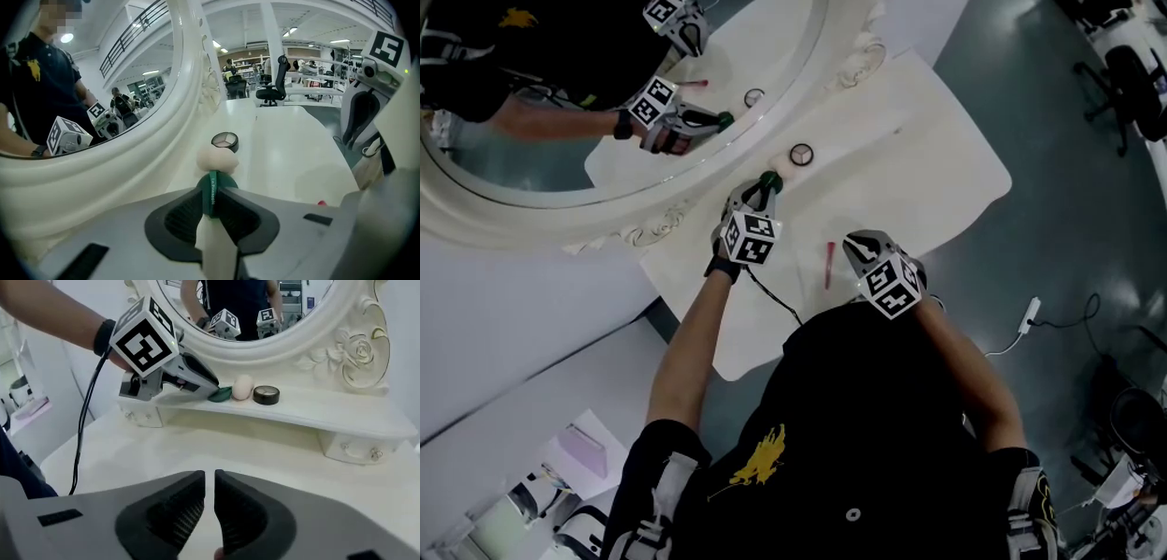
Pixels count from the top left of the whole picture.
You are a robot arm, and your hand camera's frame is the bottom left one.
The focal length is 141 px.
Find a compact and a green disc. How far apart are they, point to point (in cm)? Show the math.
Compact: pixel (265, 396), depth ~ 24.0 cm
Green disc: pixel (223, 394), depth ~ 27.4 cm
Difference in the image plane ~ 7.2 cm
Depth difference = 27.4 - 24.0 = 3.4 cm
Total distance = sqrt(difference in the image plane**2 + depth difference**2) = sqrt(7.2**2 + 3.4**2) = 8.0 cm
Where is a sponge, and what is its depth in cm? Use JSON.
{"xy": [243, 387], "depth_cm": 25.7}
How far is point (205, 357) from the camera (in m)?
0.326
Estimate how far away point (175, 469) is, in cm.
25.1
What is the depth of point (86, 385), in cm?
82.6
